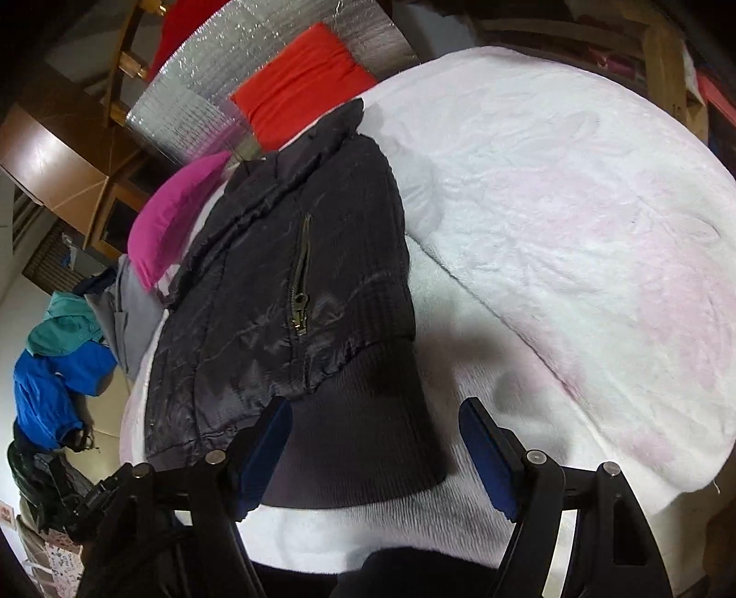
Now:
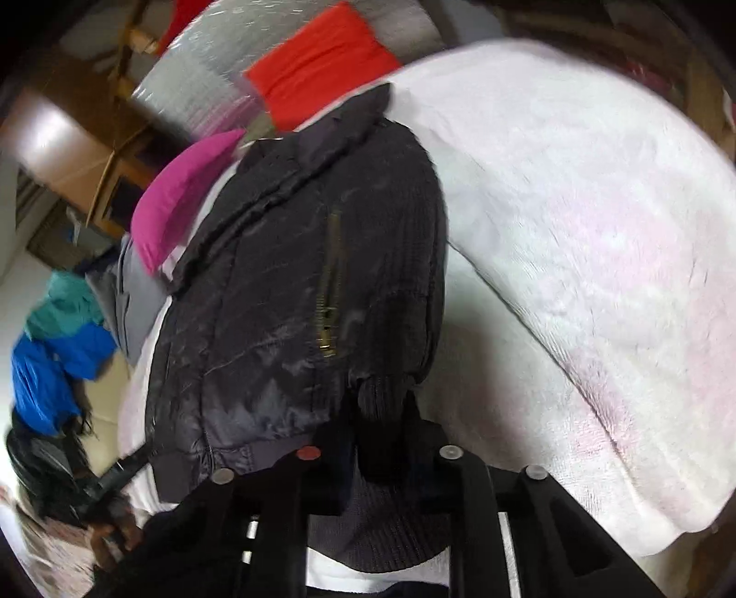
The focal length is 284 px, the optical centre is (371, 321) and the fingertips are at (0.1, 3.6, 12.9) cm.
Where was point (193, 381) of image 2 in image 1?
[187, 376]
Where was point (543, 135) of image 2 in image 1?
[490, 128]
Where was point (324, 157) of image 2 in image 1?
[299, 171]
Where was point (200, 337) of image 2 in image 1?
[194, 339]
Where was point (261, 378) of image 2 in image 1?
[245, 361]
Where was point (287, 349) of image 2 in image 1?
[266, 333]
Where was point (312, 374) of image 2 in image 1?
[288, 351]
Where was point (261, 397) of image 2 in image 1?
[246, 377]
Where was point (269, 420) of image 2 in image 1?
[254, 397]
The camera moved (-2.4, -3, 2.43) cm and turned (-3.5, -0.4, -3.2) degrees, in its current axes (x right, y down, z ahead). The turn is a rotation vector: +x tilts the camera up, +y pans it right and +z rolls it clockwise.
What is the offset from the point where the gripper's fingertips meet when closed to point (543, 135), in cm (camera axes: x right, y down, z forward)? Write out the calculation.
Same point in image 1: (490, 128)
Lens distortion: too large to triangulate
Depth ≈ 17.5 cm
Right of the camera ≈ 15.1 cm
Down from the camera ≈ -16.3 cm
Offset = (right, down, depth) - fingertips = (15.1, -16.3, 17.5) - (0.1, 3.6, 12.9) = (15.0, -19.9, 4.6) cm
Would the fingertips close on that exact spot? no
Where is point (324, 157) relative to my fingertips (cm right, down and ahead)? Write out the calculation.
Same point in image 1: (299, 171)
Lens distortion: too large to triangulate
Depth ≈ 26.8 cm
Right of the camera ≈ -5.0 cm
Down from the camera ≈ -17.7 cm
Offset = (right, down, depth) - fingertips = (-5.0, -17.7, 26.8) - (0.1, 3.6, 12.9) = (-5.1, -21.3, 13.9) cm
Would the fingertips close on that exact spot? no
